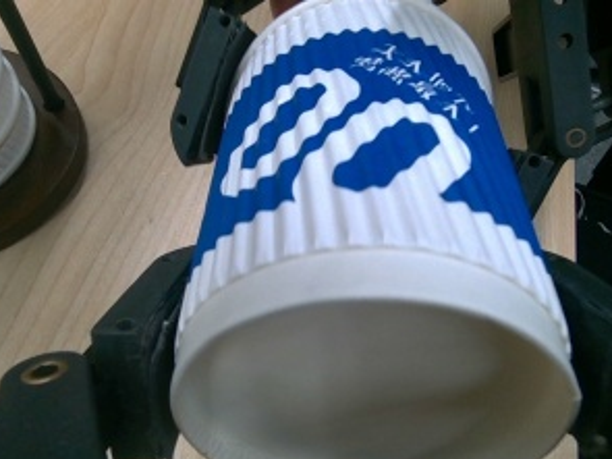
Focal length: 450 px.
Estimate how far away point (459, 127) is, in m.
0.07
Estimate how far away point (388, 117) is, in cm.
6.9
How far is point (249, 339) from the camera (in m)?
0.06
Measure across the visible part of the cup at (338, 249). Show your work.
True size ≈ 5.1 cm
Edge pixels: (196, 249), (540, 249)
Size in pixels = 540 - 196 = 344 px
